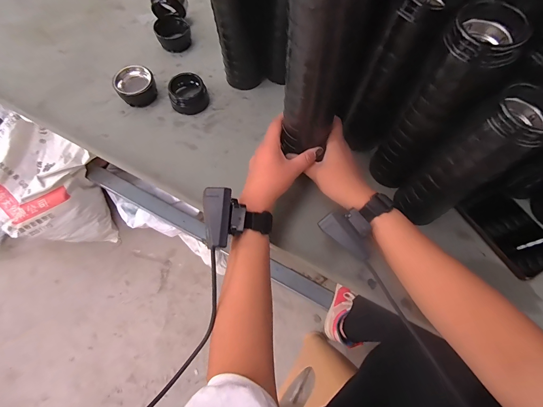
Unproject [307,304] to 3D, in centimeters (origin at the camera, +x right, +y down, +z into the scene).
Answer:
(12.2, 34.6, 99.1)

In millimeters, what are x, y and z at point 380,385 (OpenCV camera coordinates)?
(197, 328, 522)

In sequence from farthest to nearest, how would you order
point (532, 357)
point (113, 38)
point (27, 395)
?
point (27, 395) > point (113, 38) > point (532, 357)

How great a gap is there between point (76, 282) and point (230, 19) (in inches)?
42.07

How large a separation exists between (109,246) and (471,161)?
3.729 ft

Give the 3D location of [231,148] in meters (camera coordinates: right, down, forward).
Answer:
(-0.065, -0.089, 0.467)

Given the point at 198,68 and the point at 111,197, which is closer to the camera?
the point at 198,68

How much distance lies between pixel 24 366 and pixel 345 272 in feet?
3.663

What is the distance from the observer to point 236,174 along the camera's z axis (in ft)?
1.469

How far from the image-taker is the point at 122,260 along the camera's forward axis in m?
1.063

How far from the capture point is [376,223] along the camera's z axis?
34.2 cm

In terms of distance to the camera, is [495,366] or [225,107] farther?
[225,107]

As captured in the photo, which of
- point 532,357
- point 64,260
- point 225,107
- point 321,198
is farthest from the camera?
point 64,260

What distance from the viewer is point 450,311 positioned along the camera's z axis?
0.293 m

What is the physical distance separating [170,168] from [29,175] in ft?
2.763

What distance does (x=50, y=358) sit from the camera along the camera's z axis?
0.952 metres

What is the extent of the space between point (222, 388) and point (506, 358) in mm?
257

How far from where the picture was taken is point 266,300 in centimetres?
34.3

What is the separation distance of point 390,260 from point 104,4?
70.3 cm

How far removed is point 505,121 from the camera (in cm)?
25.0

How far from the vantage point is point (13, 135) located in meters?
0.924

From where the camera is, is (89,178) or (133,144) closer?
(133,144)

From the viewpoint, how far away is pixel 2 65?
510 mm
